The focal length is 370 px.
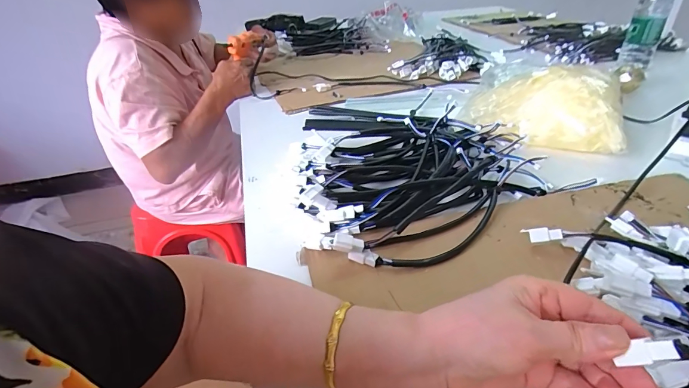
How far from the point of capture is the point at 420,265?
1.263 ft

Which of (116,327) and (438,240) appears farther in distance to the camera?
(438,240)

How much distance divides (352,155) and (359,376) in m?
0.379

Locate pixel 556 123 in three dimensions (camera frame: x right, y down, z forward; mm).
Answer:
(336, -112, 592)

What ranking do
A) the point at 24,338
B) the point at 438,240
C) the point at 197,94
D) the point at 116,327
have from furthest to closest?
the point at 197,94, the point at 438,240, the point at 116,327, the point at 24,338

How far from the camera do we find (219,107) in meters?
0.825

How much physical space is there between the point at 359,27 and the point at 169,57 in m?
0.755

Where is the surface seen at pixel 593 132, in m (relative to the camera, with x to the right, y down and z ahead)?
(0.371, -0.091, 0.559)

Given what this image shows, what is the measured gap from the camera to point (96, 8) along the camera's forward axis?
0.786m

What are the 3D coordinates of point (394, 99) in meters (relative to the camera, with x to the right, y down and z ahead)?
(0.107, -0.200, 0.792)

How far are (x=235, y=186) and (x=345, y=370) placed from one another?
0.853 metres

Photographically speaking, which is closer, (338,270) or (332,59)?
(338,270)

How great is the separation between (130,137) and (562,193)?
2.588ft

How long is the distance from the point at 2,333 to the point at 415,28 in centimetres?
144.7

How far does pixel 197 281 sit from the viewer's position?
269 mm

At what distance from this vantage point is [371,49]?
1.179 metres

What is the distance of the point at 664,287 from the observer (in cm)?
31.3

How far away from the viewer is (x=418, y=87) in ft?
2.808

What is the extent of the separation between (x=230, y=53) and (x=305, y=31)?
66.2 cm

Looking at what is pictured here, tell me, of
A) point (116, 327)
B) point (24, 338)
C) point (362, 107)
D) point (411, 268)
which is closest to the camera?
point (24, 338)

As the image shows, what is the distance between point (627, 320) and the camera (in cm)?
22.2

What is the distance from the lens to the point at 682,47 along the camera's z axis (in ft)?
3.519
